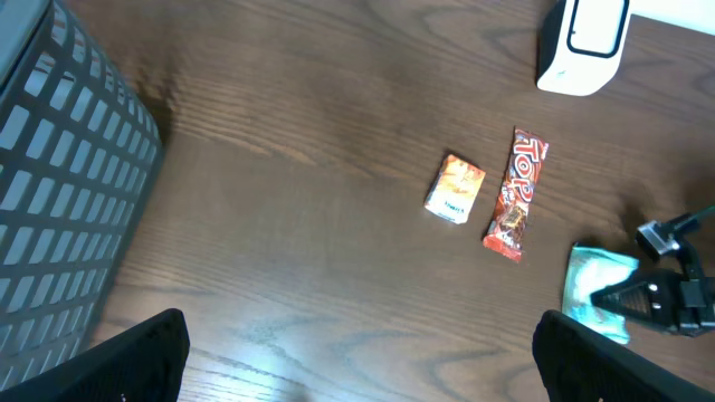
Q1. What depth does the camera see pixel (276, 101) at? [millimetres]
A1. approximately 482 millimetres

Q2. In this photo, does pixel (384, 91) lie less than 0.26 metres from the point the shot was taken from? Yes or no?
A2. no

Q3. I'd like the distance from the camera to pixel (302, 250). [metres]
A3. approximately 0.455 metres

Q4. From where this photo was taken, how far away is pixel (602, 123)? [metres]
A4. approximately 0.525 metres

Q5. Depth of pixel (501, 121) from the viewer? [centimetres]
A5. approximately 50.9 centimetres

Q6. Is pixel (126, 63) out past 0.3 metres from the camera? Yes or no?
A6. yes

